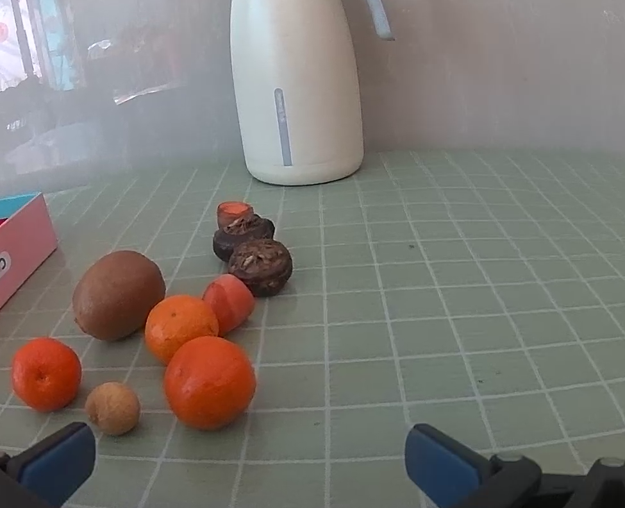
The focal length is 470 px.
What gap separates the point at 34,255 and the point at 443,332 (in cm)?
33.6

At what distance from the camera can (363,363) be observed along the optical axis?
0.787 ft

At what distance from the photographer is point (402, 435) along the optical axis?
0.194 meters

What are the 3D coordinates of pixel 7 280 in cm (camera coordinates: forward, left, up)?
(32.5, 24.2, -1.5)

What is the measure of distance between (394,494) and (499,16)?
21.43 inches

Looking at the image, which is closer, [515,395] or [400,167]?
[515,395]

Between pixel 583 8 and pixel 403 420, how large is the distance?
57.5 centimetres

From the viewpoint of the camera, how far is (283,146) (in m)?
0.454

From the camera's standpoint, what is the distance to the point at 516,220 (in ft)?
1.240

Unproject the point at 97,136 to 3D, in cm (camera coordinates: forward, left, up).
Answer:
(58.0, 28.1, 16.4)

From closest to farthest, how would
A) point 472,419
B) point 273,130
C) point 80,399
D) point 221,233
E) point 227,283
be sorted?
point 472,419
point 80,399
point 227,283
point 221,233
point 273,130

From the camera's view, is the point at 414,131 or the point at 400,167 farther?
the point at 414,131

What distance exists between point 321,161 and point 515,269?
22.3 cm

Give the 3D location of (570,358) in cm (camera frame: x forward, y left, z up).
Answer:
(22.6, -14.1, -5.1)

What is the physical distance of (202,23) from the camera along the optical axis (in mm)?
518

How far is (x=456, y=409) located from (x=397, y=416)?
2.8 cm

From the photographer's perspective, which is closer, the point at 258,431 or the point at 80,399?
the point at 258,431

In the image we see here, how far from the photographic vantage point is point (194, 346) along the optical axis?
0.202 metres

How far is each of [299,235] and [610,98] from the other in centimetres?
48.5

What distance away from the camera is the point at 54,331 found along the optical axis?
284 mm

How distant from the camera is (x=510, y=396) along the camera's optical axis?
20.8 centimetres

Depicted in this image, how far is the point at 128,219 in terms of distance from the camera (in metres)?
0.445

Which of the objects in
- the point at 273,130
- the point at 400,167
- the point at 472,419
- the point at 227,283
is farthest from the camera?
the point at 400,167
